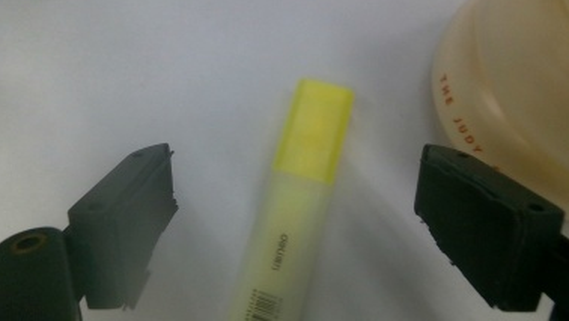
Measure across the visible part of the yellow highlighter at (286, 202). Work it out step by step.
Physical size ≈ 2.3 cm
Endpoints: (264, 197), (325, 213)
Size in pixels = √((325 − 264)² + (213 − 197)²) = 63 px
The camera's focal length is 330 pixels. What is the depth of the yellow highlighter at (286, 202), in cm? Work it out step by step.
Depth = focal length × physical size / size in pixels = 330 × 2.3 / 63 = 12.0 cm
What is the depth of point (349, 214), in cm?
13.1
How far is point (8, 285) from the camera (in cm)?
5.2
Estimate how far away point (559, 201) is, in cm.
10.6
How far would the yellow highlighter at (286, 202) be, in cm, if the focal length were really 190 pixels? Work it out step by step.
Depth = focal length × physical size / size in pixels = 190 × 2.3 / 63 = 6.9 cm
